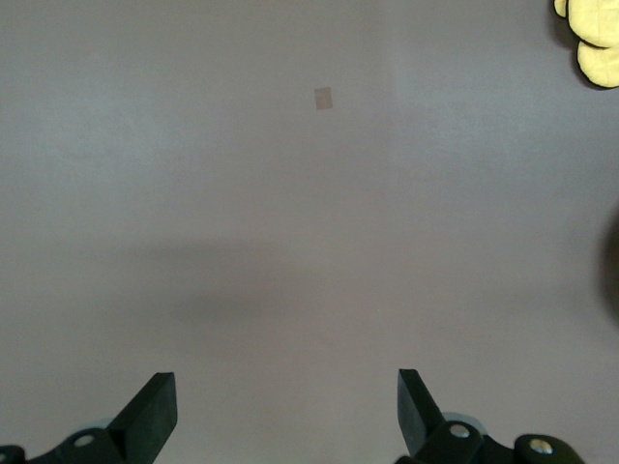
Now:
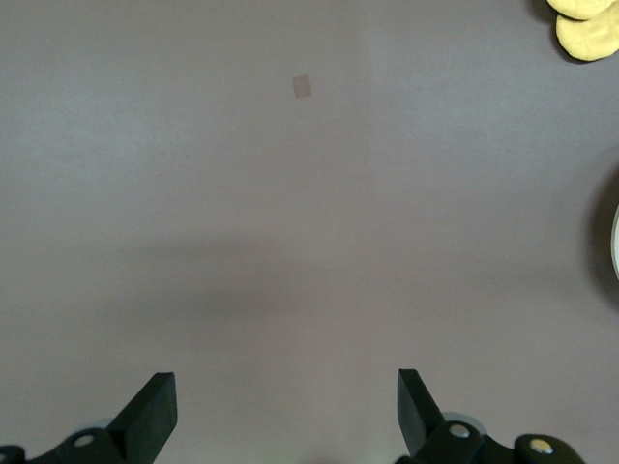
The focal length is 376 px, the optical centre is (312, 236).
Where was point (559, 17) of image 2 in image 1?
[581, 44]
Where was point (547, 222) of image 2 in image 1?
[561, 244]
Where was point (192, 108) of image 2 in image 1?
[213, 115]
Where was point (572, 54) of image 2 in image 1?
[592, 80]
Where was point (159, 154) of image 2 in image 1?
[176, 158]
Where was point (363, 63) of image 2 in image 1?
[385, 78]
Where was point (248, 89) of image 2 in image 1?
[269, 98]
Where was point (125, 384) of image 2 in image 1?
[127, 389]
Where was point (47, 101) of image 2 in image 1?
[67, 100]
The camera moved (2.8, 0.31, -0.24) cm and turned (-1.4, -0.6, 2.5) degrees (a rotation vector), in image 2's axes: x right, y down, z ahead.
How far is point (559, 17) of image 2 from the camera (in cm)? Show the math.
In image 1: (581, 44)
Lens distortion: small
Corrected for the turn = (581, 44) rotated by (1.4, 0.6, -2.5) degrees = (582, 19)
Shift in x = 582 − 559 = 23 px
Pixels from centre = 582 − 312 = 270 px
Depth = (focal length × move right − pixels from centre × move ahead) ÷ shift = (376 × 2.8 − 270 × (-0.24)) ÷ 23 = (1052.8 − (-64.8)) ÷ 23 = 1117.6 ÷ 23 = 48.6 cm
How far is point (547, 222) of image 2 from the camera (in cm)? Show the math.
In image 1: (561, 244)
Lens distortion: small
Corrected for the turn = (561, 244) rotated by (1.4, 0.6, -2.5) degrees = (567, 224)
Shift in x = 567 − 547 = 20 px
Pixels from centre = 567 − 312 = 255 px
Depth = (focal length × move right − pixels from centre × move ahead) ÷ shift = (376 × 2.8 − 255 × (-0.24)) ÷ 20 = (1052.8 − (-61.2)) ÷ 20 = 1114 ÷ 20 = 55.7 cm
